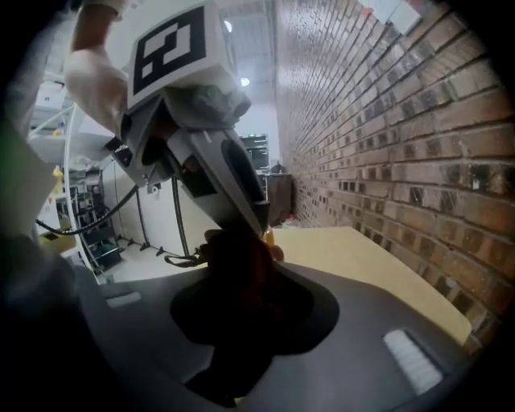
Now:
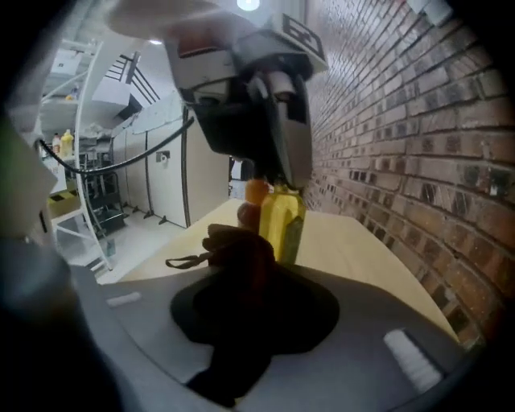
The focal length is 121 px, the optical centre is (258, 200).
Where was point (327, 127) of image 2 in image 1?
[309, 141]
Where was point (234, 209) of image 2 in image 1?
hidden
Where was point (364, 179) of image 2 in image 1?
[353, 189]
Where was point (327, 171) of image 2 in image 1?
[317, 184]
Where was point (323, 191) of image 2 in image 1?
[315, 202]
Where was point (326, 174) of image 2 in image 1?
[316, 186]
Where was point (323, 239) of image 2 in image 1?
[325, 256]
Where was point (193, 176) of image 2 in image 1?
[186, 204]
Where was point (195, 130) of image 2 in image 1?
hidden
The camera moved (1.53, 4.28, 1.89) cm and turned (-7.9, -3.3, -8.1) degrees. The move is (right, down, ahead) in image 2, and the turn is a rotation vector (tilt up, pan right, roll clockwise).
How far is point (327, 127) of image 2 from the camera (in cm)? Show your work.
Match in image 1: (309, 141)
Lens distortion: too large to triangulate
Depth ≈ 98.3 cm
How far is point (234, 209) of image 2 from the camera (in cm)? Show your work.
Match in image 1: hidden, so can't triangulate
Depth ≈ 47.3 cm
